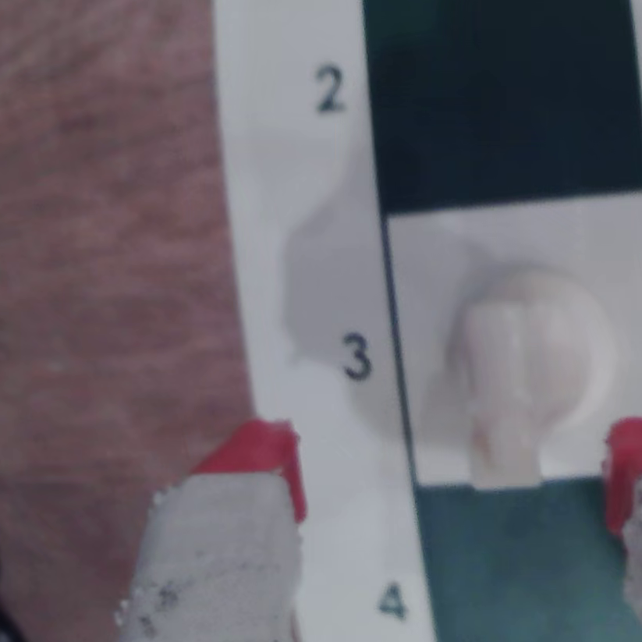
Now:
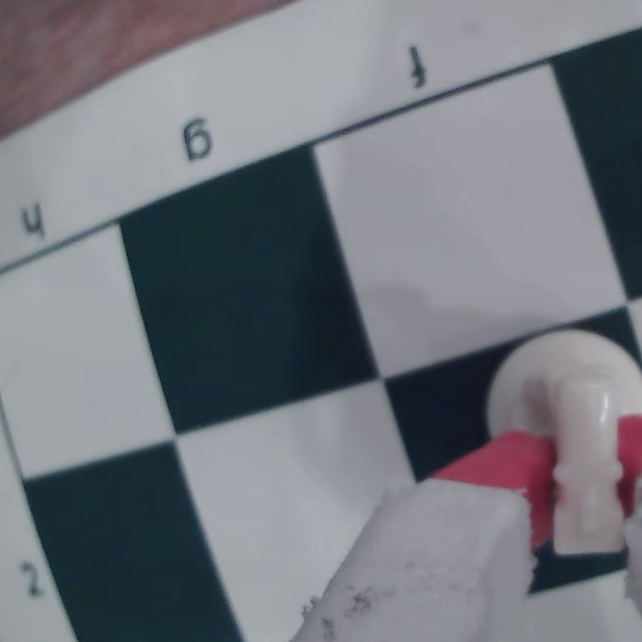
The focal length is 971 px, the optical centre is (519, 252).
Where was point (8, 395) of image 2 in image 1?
out of view
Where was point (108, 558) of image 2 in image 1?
[478, 62]
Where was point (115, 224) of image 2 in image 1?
out of view
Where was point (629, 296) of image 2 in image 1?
out of view
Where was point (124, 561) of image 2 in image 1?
[504, 66]
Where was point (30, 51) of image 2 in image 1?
out of view
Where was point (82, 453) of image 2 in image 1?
out of view
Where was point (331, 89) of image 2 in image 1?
out of view
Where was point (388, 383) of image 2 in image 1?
out of view
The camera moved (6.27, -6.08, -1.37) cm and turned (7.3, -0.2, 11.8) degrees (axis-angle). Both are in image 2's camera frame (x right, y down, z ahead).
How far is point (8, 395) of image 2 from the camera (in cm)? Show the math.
Match in image 1: out of view, so can't triangulate
Estimated depth ≈ 15.0 cm
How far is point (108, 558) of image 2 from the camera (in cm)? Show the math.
Match in image 1: (478, 62)
Lens distortion: too large to triangulate
Estimated depth ≈ 14.5 cm
